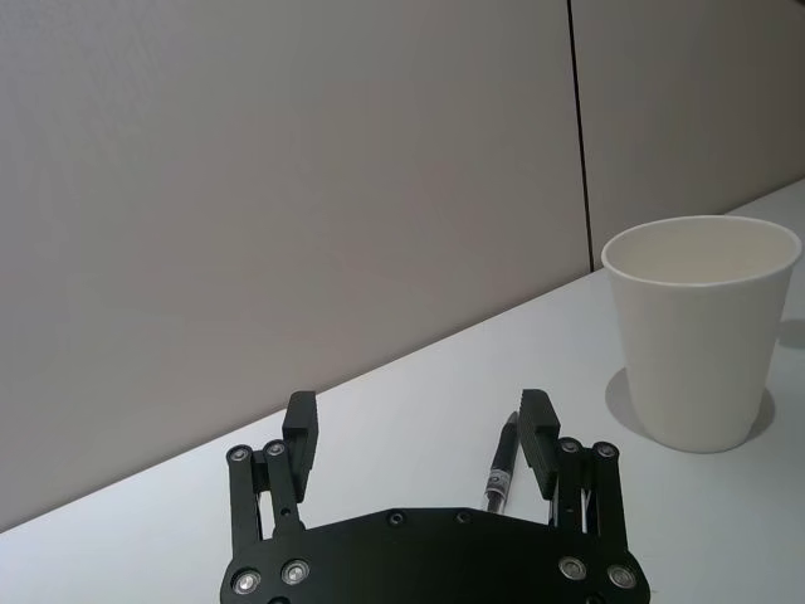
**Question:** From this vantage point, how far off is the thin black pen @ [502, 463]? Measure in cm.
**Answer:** The thin black pen @ [502, 463] appears at a camera distance of 29.2cm.

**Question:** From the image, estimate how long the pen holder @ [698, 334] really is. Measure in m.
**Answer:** The length of the pen holder @ [698, 334] is about 0.129m.

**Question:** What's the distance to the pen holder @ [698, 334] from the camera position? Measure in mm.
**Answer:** The depth of the pen holder @ [698, 334] is 224mm.

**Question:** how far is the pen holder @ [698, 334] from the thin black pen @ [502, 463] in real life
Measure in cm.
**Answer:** Between the thin black pen @ [502, 463] and the pen holder @ [698, 334], the distance is 13.0cm.

